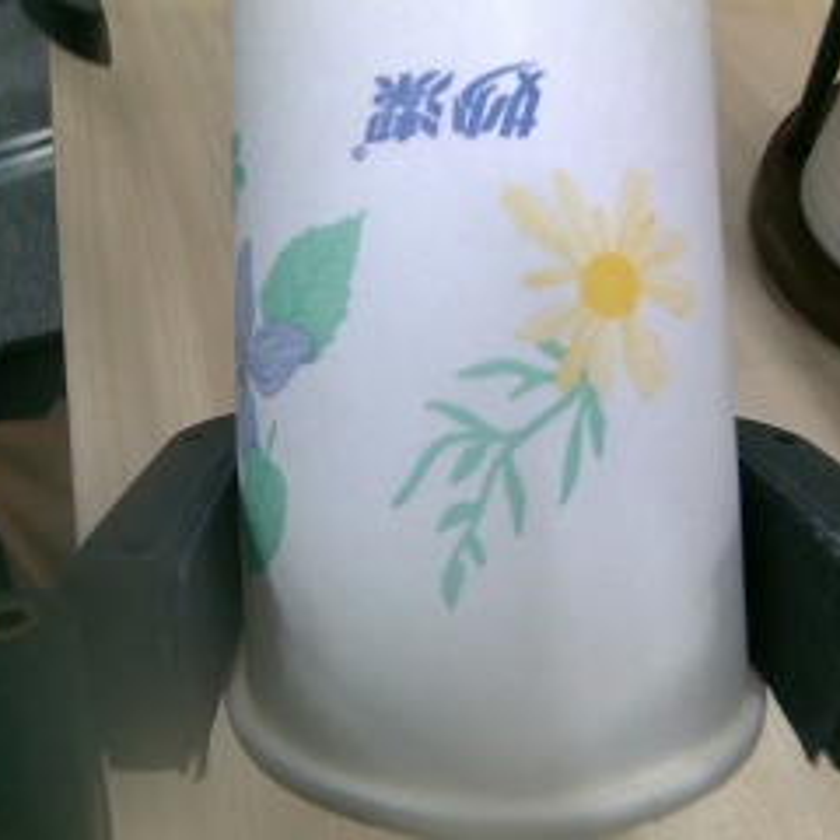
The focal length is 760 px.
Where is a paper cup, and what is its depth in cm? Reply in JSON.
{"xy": [495, 687], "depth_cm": 6.0}
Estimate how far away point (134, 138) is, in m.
0.26
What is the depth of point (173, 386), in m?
0.21
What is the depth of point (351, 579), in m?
0.06
